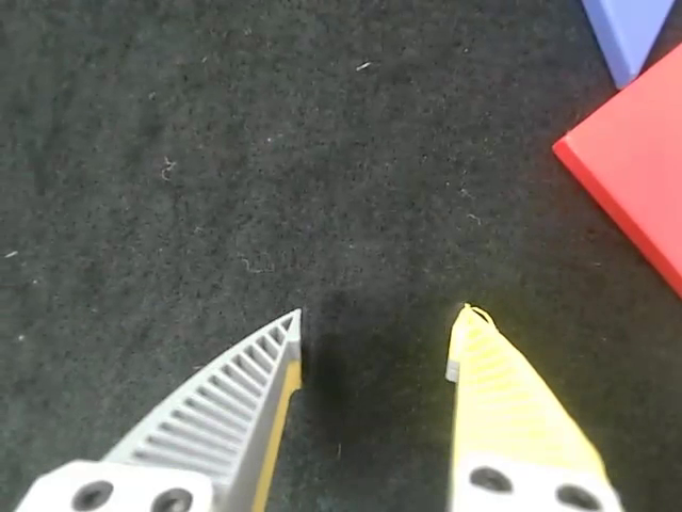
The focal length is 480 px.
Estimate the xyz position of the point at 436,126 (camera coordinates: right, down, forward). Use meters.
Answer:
(0.030, -0.035, 0.137)

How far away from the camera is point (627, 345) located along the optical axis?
0.429 ft

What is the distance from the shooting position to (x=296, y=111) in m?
0.14

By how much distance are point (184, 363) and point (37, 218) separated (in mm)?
60

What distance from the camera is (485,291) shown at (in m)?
0.13

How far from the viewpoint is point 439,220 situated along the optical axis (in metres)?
0.14

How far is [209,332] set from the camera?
135 mm

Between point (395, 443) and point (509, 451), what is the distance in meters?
0.05

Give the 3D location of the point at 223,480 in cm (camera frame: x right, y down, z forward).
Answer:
(-1.6, 3.5, 7.5)

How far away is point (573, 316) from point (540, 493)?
7.0cm

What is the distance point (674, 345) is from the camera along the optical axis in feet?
0.43

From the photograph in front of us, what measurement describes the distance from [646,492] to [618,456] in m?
0.01

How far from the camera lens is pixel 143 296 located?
0.449 feet

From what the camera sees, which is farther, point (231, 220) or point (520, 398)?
point (231, 220)

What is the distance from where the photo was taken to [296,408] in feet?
0.44

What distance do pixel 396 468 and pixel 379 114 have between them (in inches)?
3.84

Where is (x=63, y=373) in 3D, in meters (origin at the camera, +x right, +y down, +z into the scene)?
(-0.074, 0.035, 0.136)

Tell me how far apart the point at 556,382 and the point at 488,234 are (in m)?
0.04

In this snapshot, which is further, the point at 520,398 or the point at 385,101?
the point at 385,101

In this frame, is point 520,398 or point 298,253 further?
point 298,253

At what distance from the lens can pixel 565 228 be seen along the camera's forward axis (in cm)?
13.4
